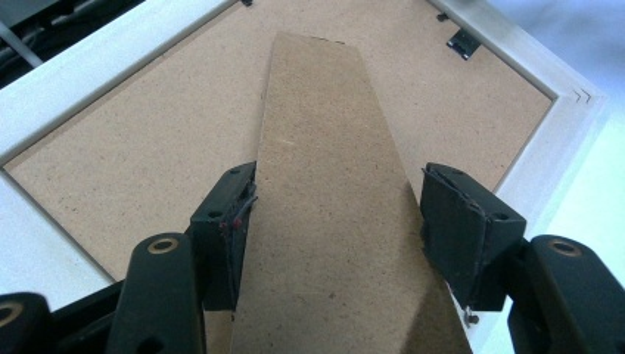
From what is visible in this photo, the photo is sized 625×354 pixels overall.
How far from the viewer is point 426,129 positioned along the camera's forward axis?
0.594 ft

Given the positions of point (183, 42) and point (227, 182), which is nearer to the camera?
point (227, 182)

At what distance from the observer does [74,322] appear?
5.9 centimetres

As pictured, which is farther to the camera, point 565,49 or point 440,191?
point 565,49

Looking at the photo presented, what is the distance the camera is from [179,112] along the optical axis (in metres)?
0.166

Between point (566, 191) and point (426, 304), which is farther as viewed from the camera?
point (566, 191)

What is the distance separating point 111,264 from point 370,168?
10.7 centimetres

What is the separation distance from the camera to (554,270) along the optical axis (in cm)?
5.7

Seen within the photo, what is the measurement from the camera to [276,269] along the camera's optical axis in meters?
0.075

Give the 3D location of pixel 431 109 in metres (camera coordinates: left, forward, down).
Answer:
(-0.071, 0.187, -0.039)

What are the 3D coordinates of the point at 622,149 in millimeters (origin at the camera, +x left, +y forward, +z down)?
(-172, 175, -15)

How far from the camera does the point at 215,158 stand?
157mm

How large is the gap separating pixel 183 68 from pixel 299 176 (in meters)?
0.124

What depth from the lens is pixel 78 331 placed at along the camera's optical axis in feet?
0.193

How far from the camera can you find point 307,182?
0.301ft

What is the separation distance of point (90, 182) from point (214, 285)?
11.4 centimetres

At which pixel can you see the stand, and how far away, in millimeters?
(332, 221), 84 millimeters

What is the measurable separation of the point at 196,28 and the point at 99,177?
0.102 metres
